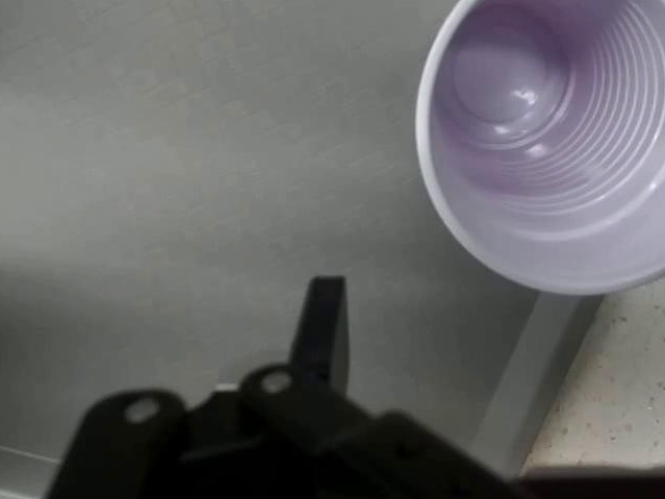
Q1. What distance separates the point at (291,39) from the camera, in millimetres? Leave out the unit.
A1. 292

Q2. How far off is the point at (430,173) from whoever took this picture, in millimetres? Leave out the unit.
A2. 187

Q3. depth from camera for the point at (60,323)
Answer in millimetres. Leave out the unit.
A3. 331

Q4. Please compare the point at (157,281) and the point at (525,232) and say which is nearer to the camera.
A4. point at (525,232)

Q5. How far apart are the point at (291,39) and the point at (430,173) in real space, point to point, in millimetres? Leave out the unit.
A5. 128

